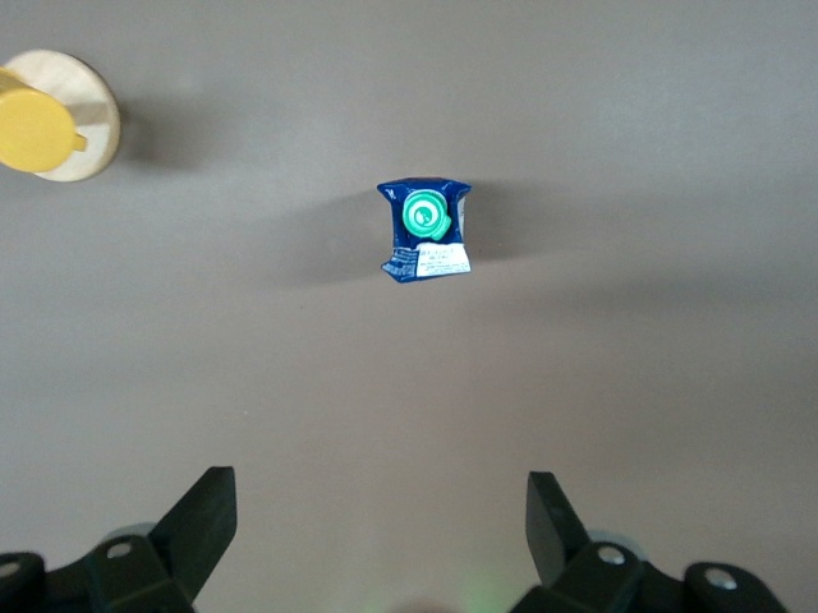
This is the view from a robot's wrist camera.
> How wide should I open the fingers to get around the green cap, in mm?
around 31 mm
